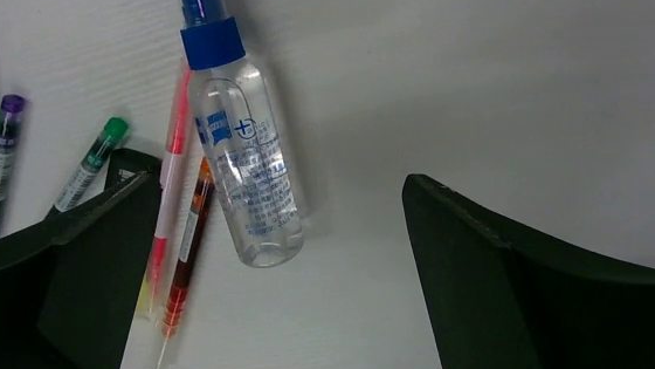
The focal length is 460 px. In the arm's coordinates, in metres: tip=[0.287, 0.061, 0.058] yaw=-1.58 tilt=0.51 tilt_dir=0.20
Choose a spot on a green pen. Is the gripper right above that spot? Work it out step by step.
Green pen: pixel (115, 129)
Spot straight below the gripper: (296, 119)
Offset right in the picture ≈ -0.083 m
Offset up in the picture ≈ -0.006 m
Picture right, in the arm's axes = (cos(yaw), sin(yaw)) = (cos(-1.58), sin(-1.58)) = (-0.009, -1.000)
Picture up, in the arm's axes = (-sin(yaw), cos(yaw)) = (1.000, -0.009)
Move = offset right * picture right + offset up * picture up = -0.083 * (-0.009, -1.000) + (-0.006) * (1.000, -0.009) = (-0.005, 0.083) m
Target = tip + move = (0.287, 0.061) + (-0.005, 0.083) = (0.282, 0.144) m
Length of the move = sqrt((-0.005)^2 + 0.083^2) = 0.083 m
Lined up (within 0.02 m)? 0.083 >= 0.02, so no
